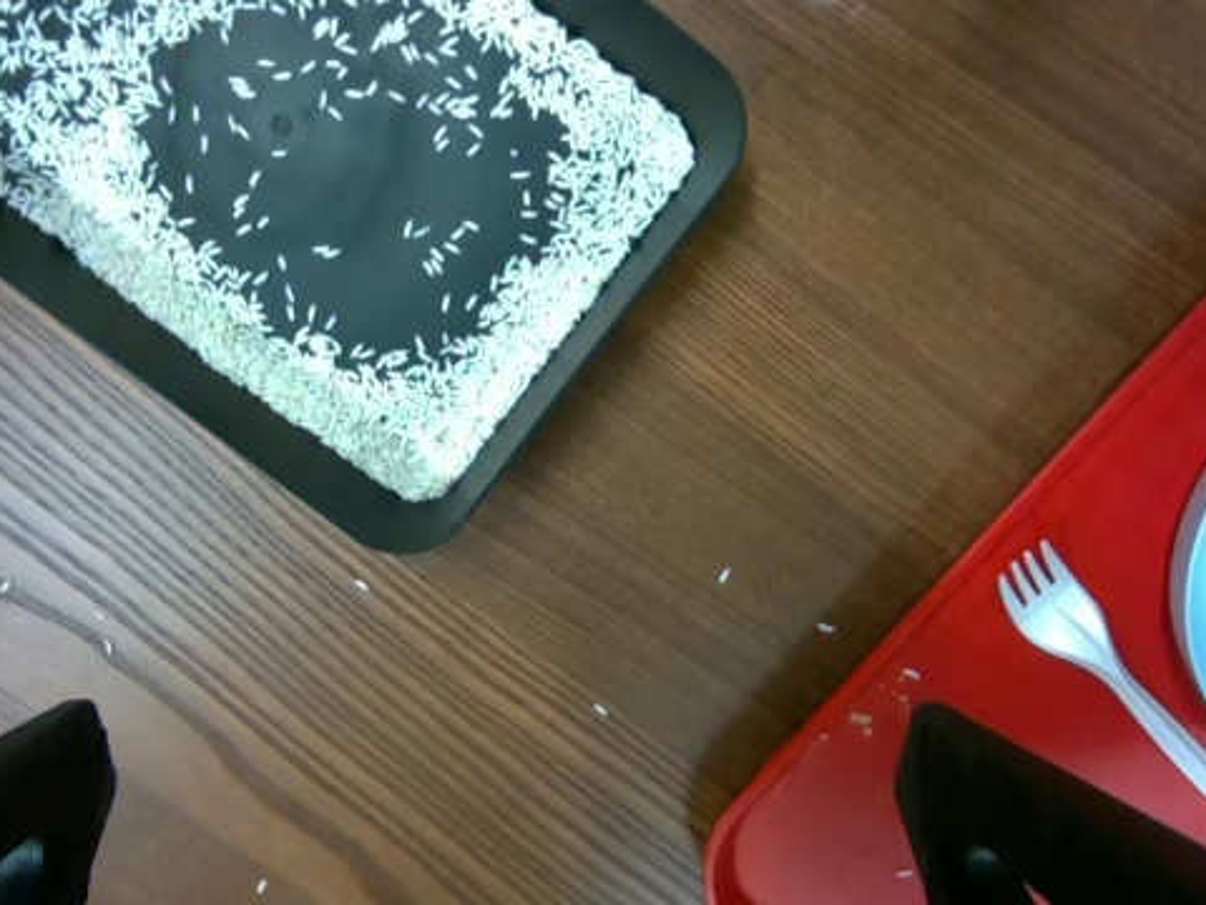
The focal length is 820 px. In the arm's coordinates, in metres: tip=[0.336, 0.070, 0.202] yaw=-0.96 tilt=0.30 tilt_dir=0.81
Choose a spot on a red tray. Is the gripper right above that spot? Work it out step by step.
Red tray: pixel (807, 840)
Spot straight below the gripper: (544, 453)
Offset right in the image ≈ 0.108 m
Offset up in the image ≈ -0.156 m
Image right, in the arm's axes = (cos(yaw), sin(yaw)) = (cos(-0.96), sin(-0.96)) = (0.574, -0.819)
Image up, in the arm's axes = (-sin(yaw), cos(yaw)) = (0.819, 0.574)
Move = offset right × image right + offset up × image up = 0.108 × (0.574, -0.819) + (-0.156) × (0.819, 0.574) = (-0.066, -0.178) m
Target = tip + move = (0.336, 0.070) + (-0.066, -0.178) = (0.270, -0.108) m
Length of the move = √((-0.066)² + (-0.178)²) = 0.190 m
Lined up (within 0.02 m)? 0.190 ≥ 0.02, so no
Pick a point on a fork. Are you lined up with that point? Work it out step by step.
Fork: pixel (1048, 602)
Spot straight below the gripper: (544, 453)
Offset right in the image ≈ 0.186 m
Offset up in the image ≈ -0.051 m
Image right, in the arm's axes = (cos(yaw), sin(yaw)) = (cos(-0.96), sin(-0.96)) = (0.574, -0.819)
Image up, in the arm's axes = (-sin(yaw), cos(yaw)) = (0.819, 0.574)
Move = offset right × image right + offset up × image up = 0.186 × (0.574, -0.819) + (-0.051) × (0.819, 0.574) = (0.065, -0.182) m
Target = tip + move = (0.336, 0.070) + (0.065, -0.182) = (0.401, -0.112) m
Length of the move = √(0.065² + (-0.182)²) = 0.193 m
Lined up (within 0.02 m)? 0.193 ≥ 0.02, so no
